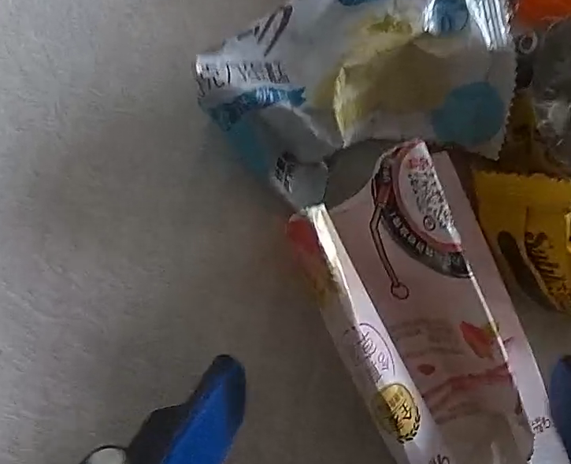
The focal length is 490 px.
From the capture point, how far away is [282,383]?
0.132 meters

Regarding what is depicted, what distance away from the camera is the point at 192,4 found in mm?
143

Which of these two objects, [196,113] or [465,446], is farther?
[196,113]

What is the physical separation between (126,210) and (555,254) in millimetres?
117

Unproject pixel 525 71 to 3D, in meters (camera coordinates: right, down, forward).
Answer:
(0.068, -0.048, 0.123)

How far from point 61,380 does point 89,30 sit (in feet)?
0.338

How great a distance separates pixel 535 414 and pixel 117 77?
15.8cm

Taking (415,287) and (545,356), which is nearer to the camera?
(415,287)

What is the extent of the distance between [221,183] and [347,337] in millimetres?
57

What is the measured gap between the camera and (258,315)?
134 millimetres

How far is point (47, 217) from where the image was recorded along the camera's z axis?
0.416 feet

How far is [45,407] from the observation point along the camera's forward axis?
0.119 metres

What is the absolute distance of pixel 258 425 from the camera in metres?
0.129

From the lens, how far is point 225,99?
11.4cm

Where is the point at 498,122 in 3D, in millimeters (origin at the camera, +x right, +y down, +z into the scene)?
(62, -33, 130)

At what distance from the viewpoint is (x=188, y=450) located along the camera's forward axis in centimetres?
8.6

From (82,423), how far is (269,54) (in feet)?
0.358

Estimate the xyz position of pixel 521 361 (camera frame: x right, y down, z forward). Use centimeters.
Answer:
(6.6, 3.8, 12.3)

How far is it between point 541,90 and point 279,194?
3.14 inches

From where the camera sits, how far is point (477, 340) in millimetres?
108
